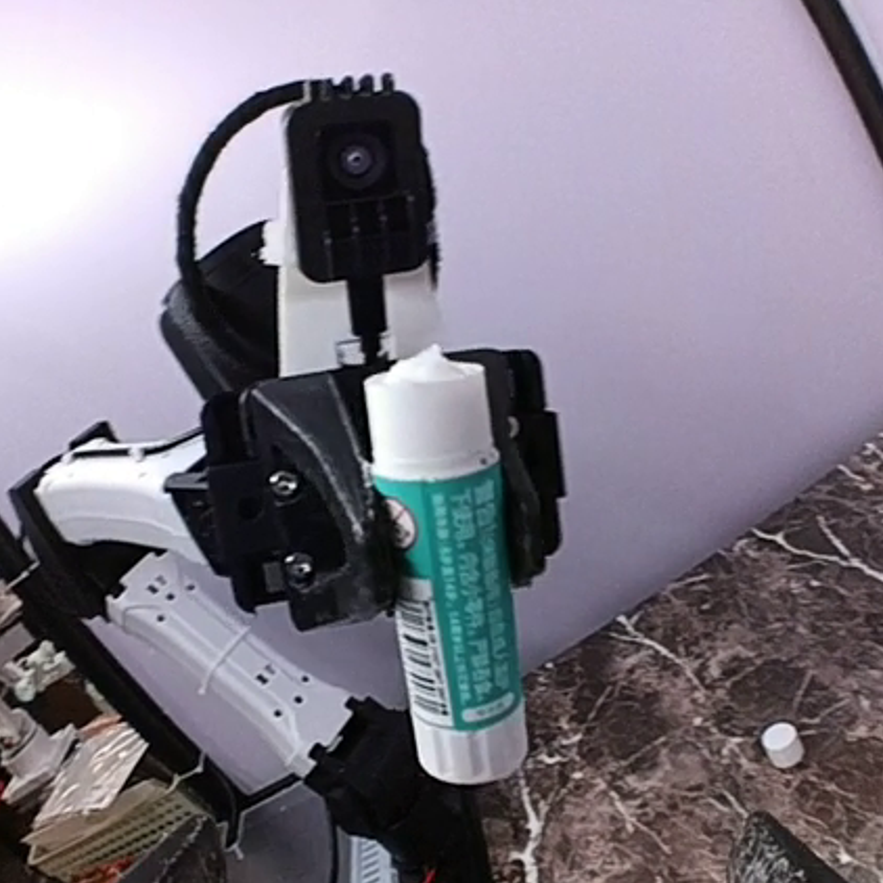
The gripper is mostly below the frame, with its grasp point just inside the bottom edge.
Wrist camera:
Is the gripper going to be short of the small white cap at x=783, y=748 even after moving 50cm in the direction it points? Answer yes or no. no
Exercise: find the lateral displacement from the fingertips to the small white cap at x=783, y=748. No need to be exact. 20cm to the right.
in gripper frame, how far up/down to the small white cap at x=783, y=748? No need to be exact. 25cm down.
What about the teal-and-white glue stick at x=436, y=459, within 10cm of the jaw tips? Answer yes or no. yes
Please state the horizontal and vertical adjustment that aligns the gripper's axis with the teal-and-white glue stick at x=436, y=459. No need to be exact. 1cm to the left; 4cm up.
